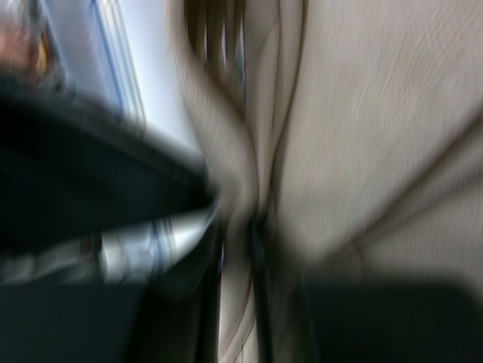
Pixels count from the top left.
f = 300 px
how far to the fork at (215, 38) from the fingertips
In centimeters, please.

8 centimeters

